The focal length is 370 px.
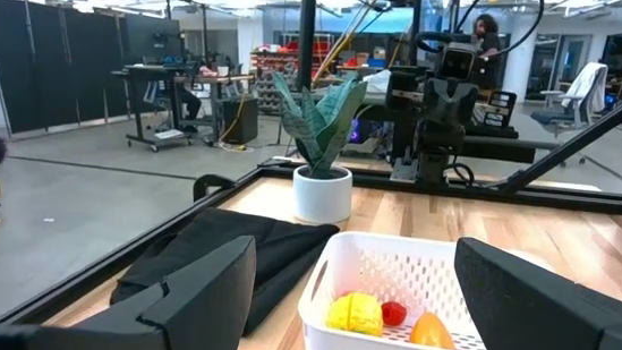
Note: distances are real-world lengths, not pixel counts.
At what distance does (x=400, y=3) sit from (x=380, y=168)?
75.0 centimetres

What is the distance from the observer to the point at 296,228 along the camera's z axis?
0.60 metres

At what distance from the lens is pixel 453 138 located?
0.71 meters

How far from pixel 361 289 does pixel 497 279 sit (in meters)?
0.34

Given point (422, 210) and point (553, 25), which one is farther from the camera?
point (553, 25)

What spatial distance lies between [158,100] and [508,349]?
17.155 ft

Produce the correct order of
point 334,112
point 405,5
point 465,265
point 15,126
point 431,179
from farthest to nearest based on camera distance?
point 15,126
point 405,5
point 431,179
point 334,112
point 465,265

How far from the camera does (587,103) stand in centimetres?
374.8

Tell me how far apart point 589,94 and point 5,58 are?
6248 mm

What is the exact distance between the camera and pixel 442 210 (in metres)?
0.74

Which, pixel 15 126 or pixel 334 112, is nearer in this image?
pixel 334 112

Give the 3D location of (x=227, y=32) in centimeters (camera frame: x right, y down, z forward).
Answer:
(-113.4, -193.4, 507.9)

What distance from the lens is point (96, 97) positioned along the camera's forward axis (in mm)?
4851

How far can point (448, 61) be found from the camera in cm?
52.7

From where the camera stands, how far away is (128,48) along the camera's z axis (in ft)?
15.58

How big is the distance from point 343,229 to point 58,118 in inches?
199.49

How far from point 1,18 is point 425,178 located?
16.490 feet

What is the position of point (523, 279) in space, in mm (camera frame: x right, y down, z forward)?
(45, 22, 74)

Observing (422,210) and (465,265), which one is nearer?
(465,265)

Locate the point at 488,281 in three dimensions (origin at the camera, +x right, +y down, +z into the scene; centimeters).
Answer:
(4.3, 2.6, 8.6)

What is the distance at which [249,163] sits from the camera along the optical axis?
3892 mm

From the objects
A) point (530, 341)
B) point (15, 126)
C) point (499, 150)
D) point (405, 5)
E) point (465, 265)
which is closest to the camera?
point (530, 341)

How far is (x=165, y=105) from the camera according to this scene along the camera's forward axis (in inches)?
191.22
